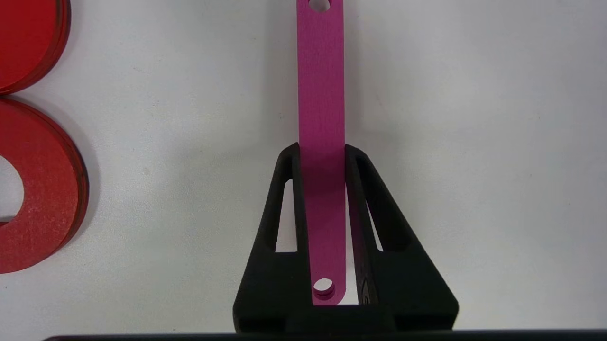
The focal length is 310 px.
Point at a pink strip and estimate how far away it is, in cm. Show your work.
Position in the image: (320, 119)
Opposite edges: (300, 152), (344, 152)
Size in the image = 344 - 300 = 44 px
True size: about 1.7 cm
Depth = focal length * true size / size in the image = 310 * 1.7 / 44 = 12.0 cm
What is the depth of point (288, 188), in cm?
13.6
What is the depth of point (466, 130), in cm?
13.9
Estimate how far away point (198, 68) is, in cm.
12.7
